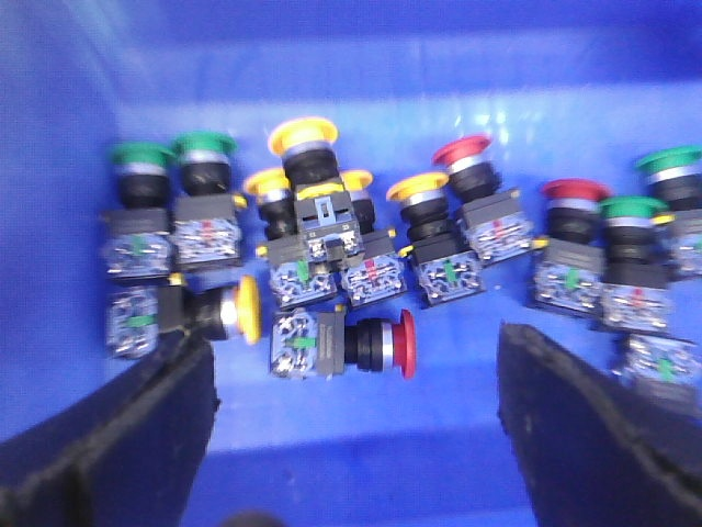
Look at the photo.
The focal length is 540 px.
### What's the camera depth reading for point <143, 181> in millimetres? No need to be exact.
Roughly 302 mm from the viewpoint.

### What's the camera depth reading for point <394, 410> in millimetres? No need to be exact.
Roughly 306 mm from the viewpoint.

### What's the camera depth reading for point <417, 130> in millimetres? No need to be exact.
Roughly 352 mm from the viewpoint.

